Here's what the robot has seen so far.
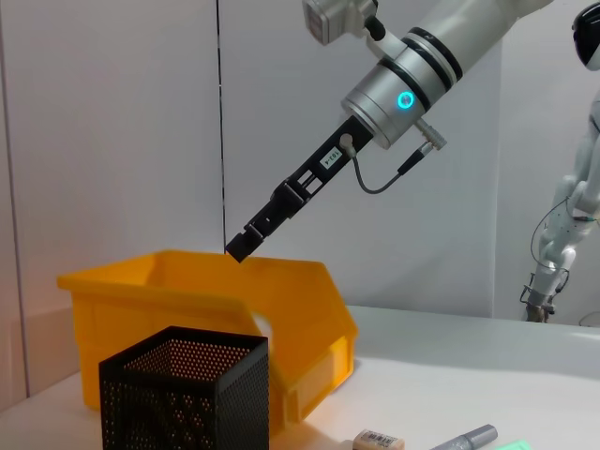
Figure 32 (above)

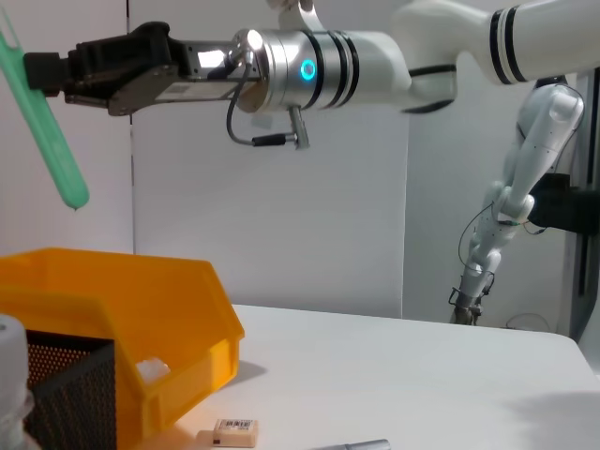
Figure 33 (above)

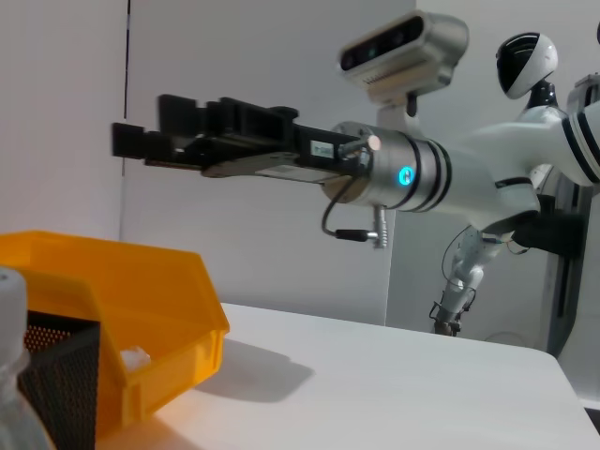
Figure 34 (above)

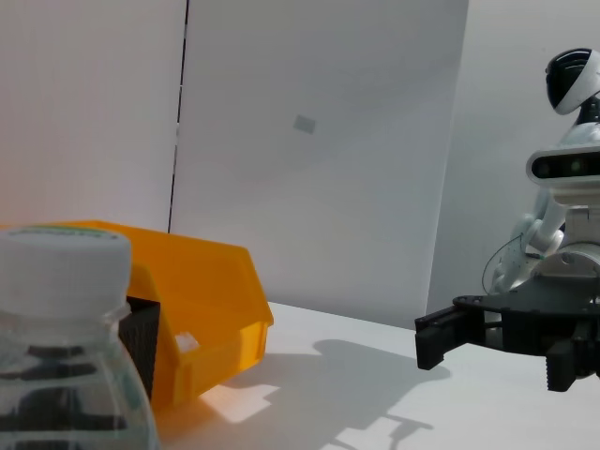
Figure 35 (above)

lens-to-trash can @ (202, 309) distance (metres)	0.528
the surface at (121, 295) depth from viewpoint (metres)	0.144
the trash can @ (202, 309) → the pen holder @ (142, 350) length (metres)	0.194
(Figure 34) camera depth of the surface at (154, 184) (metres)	0.841
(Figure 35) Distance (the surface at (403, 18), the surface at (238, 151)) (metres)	0.295
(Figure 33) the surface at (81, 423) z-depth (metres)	0.302
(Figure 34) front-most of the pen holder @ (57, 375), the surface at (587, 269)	pen holder @ (57, 375)
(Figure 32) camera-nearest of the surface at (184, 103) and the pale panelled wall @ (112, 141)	pale panelled wall @ (112, 141)
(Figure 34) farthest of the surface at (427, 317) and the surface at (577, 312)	surface at (427, 317)
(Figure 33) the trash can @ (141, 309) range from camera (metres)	0.522
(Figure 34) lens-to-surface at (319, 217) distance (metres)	0.805
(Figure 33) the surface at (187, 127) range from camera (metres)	0.825
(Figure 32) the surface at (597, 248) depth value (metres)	2.469
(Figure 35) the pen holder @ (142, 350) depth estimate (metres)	0.334
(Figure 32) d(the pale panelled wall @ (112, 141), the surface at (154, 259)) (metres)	0.147
